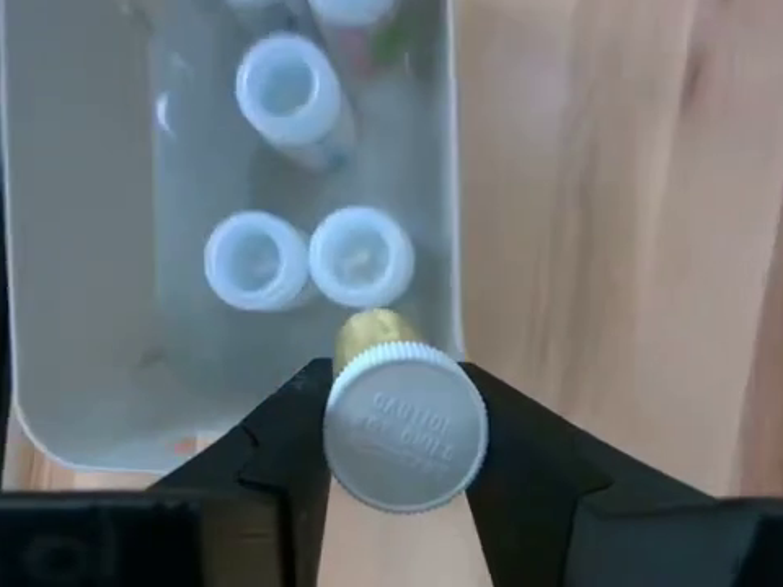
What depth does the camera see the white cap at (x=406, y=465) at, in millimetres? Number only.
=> 79
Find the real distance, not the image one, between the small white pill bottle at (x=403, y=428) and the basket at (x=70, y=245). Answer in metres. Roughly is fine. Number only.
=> 0.16
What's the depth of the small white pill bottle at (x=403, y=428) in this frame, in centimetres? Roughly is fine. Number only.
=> 8
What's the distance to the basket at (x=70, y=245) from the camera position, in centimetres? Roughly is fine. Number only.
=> 19
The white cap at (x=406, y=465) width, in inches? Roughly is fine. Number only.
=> 1
